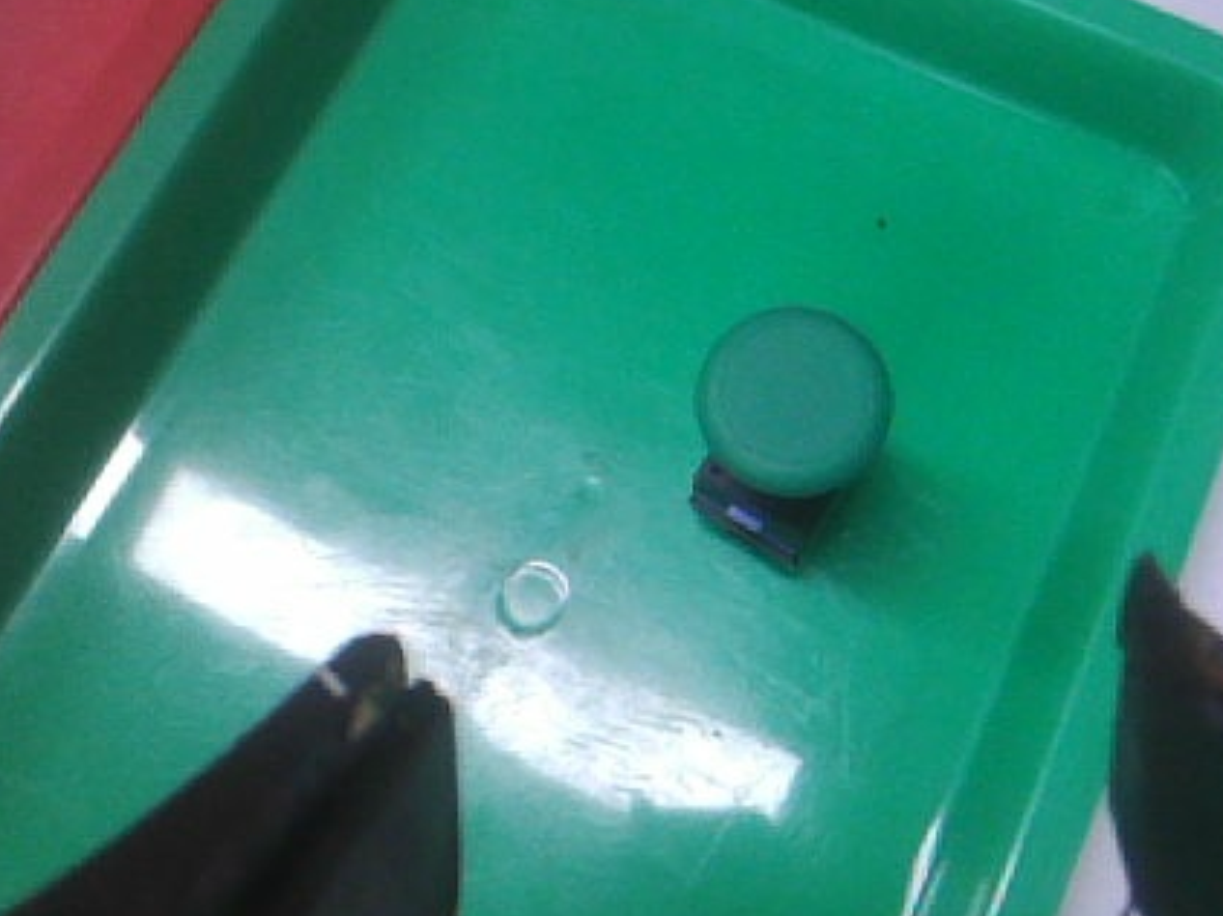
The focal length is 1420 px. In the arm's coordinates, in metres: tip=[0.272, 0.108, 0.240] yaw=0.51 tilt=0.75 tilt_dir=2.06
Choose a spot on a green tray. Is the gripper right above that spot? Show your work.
Green tray: at (572, 82)
Spot straight below the gripper: (769, 858)
Offset right in the picture ≈ -0.047 m
Offset up in the picture ≈ 0.190 m
Picture right, in the arm's axes = (cos(yaw), sin(yaw)) = (cos(0.51), sin(0.51)) = (0.873, 0.488)
Picture up, in the arm's axes = (-sin(yaw), cos(yaw)) = (-0.488, 0.873)
Move = offset right × picture right + offset up × picture up = -0.047 × (0.873, 0.488) + 0.190 × (-0.488, 0.873) = (-0.134, 0.143) m
Goal = tip + move = (0.272, 0.108) + (-0.134, 0.143) = (0.138, 0.251) m
Distance to move = √((-0.134)² + 0.143²) = 0.196 m
Lined up (within 0.02 m)? 0.196 ≥ 0.02, so no
